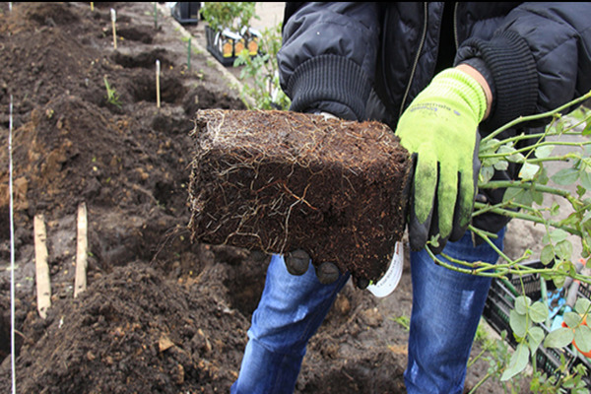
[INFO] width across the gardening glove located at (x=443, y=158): 91 millimeters
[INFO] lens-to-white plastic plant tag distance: 846 millimeters
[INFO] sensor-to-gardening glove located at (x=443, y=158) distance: 757 millimeters
